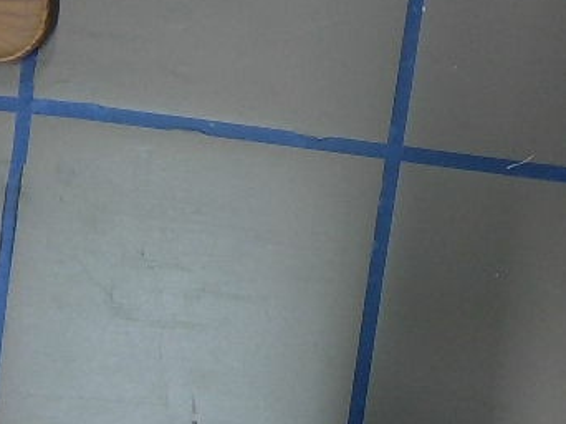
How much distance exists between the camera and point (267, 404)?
1.624 feet

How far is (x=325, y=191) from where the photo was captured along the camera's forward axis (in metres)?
0.494

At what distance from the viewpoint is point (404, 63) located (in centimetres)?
49.3

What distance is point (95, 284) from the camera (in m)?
0.499

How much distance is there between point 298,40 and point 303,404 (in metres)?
0.235

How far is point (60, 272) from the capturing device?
0.500m

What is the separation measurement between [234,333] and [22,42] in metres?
0.233

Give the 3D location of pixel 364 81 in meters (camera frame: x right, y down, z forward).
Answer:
(0.052, -0.083, 0.493)

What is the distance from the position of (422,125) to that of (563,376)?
0.185 m

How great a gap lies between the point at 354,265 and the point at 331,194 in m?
0.048

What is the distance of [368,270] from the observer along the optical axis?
0.493m

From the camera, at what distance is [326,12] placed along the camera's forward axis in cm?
49.4

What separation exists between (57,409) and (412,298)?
24.5cm

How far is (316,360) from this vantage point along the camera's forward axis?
19.45 inches

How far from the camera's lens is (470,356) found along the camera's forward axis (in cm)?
49.1

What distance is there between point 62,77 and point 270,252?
177 mm

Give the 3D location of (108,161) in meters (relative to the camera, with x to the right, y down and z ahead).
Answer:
(-0.114, -0.033, 0.499)

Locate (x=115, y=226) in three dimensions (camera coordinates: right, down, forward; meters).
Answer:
(-0.110, 0.009, 0.499)
